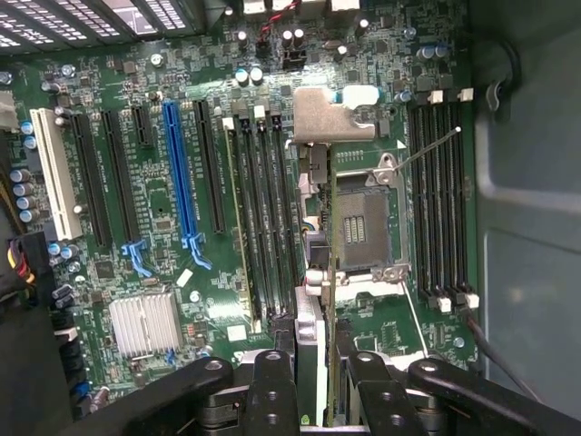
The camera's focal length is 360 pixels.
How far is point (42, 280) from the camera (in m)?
0.24
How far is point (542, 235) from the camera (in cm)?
20.1
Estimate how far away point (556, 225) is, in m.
0.19
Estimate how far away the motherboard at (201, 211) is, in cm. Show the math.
Real size ≈ 31.8 cm
Edge pixels: (21, 221), (473, 196)
Size in the image = sqrt((473 - 21)^2 + (221 - 196)^2) = 453 px
Depth = focal length * real size / size in the image = 360 * 31.8 / 453 = 25.3 cm
